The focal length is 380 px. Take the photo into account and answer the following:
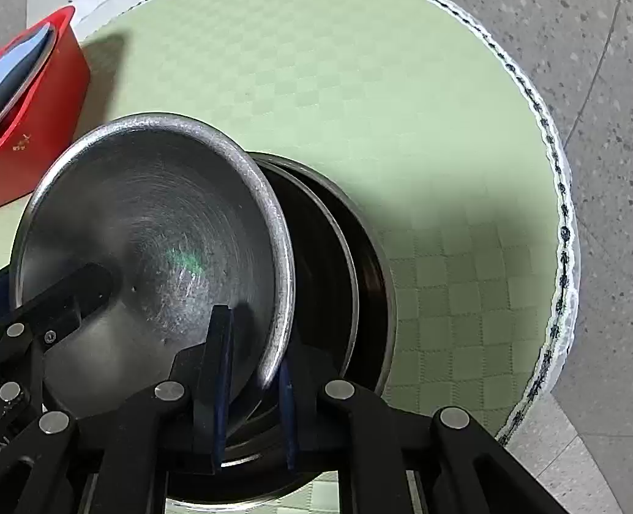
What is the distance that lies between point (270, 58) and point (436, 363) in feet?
0.803

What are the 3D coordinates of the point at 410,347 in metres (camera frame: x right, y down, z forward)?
(0.046, 0.043, 0.174)

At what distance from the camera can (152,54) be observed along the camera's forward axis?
30.3cm

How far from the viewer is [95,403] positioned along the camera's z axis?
0.124 metres

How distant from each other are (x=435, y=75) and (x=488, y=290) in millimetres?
150

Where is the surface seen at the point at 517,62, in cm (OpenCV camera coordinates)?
(28.7, -24.7, 40.7)

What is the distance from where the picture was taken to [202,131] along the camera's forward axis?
0.106m

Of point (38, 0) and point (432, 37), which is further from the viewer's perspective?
point (38, 0)

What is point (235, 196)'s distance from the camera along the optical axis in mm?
116

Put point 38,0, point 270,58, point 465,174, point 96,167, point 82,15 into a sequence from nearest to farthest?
point 96,167, point 465,174, point 270,58, point 82,15, point 38,0

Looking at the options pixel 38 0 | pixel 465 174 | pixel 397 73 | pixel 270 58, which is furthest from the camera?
pixel 38 0

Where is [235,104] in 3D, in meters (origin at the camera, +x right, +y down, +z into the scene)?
(-0.056, -0.110, 0.251)

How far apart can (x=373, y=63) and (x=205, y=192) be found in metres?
0.186

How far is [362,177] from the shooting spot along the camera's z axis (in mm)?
212

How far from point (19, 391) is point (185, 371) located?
0.167ft

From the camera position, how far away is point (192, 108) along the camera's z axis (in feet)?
0.848

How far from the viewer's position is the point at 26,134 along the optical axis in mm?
206

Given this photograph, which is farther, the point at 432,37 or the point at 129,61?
the point at 129,61

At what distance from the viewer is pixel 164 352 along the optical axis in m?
0.141

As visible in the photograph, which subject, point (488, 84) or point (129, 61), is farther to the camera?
point (129, 61)

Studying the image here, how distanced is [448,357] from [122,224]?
158 mm

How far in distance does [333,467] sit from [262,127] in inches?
8.47

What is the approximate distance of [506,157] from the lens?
0.200 meters
